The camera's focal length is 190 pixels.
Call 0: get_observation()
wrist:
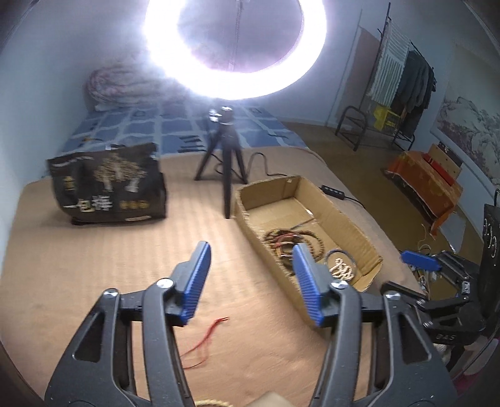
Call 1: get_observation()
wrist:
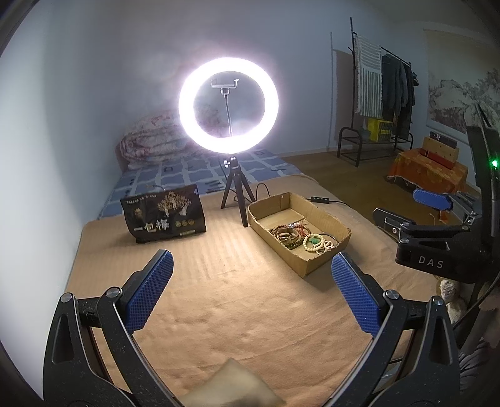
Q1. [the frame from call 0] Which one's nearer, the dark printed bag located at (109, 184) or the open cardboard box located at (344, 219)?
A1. dark printed bag

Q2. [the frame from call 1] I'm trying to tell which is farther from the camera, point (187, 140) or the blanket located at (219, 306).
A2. point (187, 140)

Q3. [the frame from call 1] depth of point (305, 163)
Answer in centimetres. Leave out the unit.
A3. 192.2

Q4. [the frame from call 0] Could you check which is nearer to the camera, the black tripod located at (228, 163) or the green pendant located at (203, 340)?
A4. green pendant

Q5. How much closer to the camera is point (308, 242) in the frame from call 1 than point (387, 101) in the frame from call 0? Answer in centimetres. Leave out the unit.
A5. 101.7

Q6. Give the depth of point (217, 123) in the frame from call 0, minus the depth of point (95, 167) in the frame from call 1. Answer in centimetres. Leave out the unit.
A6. -39.5

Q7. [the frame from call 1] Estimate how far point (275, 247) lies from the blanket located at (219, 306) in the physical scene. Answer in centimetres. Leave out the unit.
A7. 20.0

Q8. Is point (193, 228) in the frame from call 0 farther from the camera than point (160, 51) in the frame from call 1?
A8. no

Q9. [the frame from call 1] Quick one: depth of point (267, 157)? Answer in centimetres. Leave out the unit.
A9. 116.4

